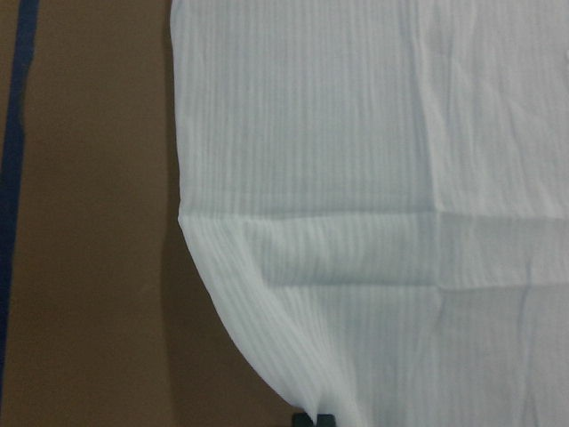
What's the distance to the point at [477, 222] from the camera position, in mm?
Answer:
279 mm
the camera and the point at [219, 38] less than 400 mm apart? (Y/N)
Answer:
Y
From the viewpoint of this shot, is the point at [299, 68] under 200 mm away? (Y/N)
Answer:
N
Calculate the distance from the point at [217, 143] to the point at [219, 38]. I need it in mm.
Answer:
70 mm
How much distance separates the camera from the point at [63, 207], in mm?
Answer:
240 mm
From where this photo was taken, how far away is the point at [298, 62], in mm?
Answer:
272 mm
